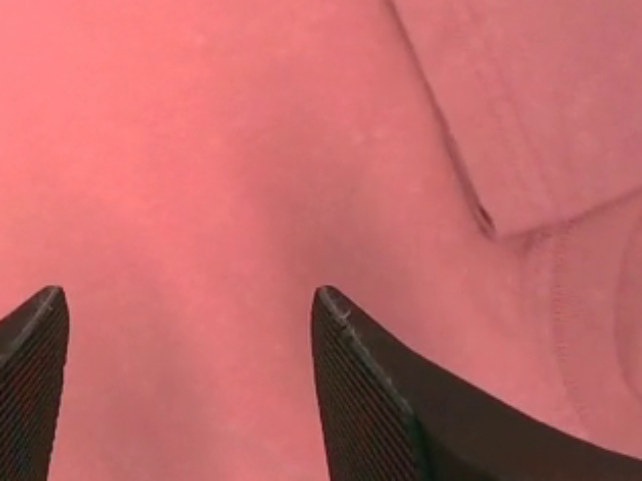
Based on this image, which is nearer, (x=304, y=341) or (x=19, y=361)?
(x=19, y=361)

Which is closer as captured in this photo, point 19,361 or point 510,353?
point 19,361

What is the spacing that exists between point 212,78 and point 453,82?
0.074 meters

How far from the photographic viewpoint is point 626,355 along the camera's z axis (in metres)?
0.252

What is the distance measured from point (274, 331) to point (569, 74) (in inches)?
4.63

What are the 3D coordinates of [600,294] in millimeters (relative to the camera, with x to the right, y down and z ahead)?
(81, 16, 252)

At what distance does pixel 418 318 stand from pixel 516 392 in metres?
0.036

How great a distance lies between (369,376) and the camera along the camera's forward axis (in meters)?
0.103

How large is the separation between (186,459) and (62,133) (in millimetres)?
114

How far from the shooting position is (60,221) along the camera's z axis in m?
0.257

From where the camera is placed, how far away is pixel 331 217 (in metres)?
0.253

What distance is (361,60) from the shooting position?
0.823 ft

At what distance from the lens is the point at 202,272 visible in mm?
256

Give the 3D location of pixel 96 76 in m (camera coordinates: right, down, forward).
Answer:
(-0.074, -0.054, 0.254)

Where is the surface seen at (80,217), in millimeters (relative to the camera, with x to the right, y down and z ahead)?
(-79, -8, 257)

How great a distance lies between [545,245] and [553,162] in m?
0.025

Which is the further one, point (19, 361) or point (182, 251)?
point (182, 251)

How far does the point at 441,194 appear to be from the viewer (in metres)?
0.252

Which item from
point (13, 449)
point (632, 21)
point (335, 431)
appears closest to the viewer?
point (13, 449)

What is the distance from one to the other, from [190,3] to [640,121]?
14.0 centimetres

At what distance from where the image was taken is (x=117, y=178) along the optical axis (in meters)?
0.256

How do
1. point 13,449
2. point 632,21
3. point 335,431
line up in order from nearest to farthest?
point 13,449 → point 335,431 → point 632,21

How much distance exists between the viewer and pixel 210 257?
0.256m
